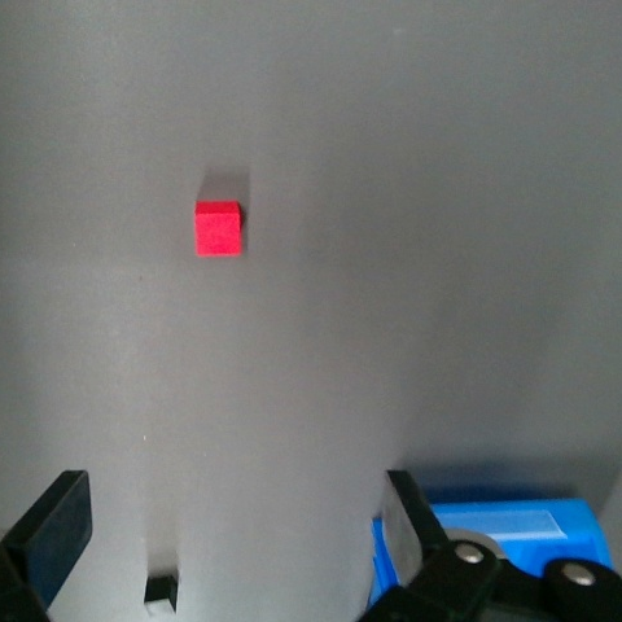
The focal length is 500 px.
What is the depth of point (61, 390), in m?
0.51
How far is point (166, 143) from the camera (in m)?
0.40
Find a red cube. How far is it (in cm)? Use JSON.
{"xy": [218, 219], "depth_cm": 39.8}
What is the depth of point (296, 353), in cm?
51.2
